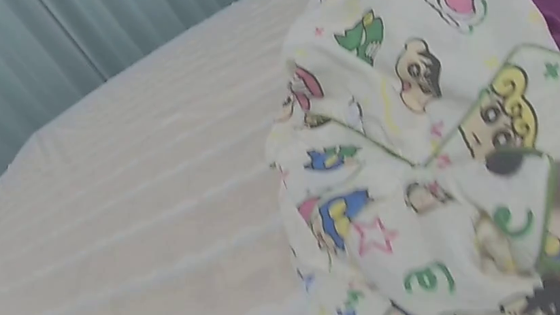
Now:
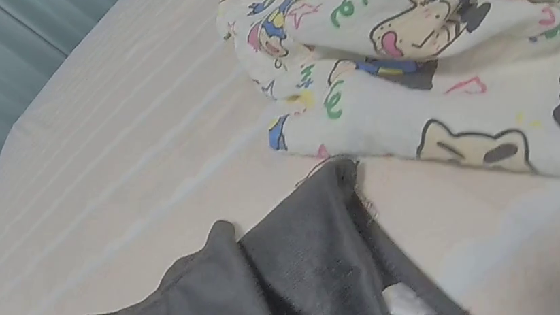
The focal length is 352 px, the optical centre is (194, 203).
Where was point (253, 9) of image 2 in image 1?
[311, 159]
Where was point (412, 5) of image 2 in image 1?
[500, 312]
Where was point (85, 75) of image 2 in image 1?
[116, 117]
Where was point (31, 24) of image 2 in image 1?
[78, 37]
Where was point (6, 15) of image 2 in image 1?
[56, 21]
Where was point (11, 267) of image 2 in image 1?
out of view
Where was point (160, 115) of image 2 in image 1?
[181, 229]
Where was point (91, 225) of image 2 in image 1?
out of view
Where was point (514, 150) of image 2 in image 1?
out of view
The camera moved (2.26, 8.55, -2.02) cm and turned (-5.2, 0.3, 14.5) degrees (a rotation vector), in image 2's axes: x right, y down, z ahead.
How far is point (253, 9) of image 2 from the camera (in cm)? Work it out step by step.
In image 1: (311, 159)
Lens distortion: too large to triangulate
Depth ≈ 27.0 cm
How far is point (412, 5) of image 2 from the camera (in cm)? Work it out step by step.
In image 1: (500, 312)
Lens distortion: too large to triangulate
Depth ≈ 12.3 cm
